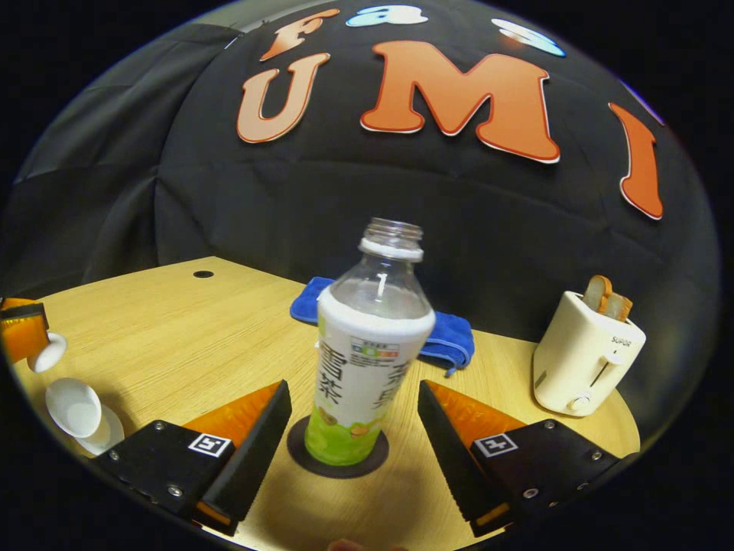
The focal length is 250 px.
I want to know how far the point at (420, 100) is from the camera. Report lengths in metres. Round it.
about 0.31 metres

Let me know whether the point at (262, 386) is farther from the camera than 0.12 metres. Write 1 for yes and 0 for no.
1

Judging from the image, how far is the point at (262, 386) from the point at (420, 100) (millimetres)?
about 523 millimetres

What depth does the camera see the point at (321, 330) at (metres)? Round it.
about 0.11 metres

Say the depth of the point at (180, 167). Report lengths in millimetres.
about 498 millimetres

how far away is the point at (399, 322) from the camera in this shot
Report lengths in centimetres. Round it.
about 10 centimetres

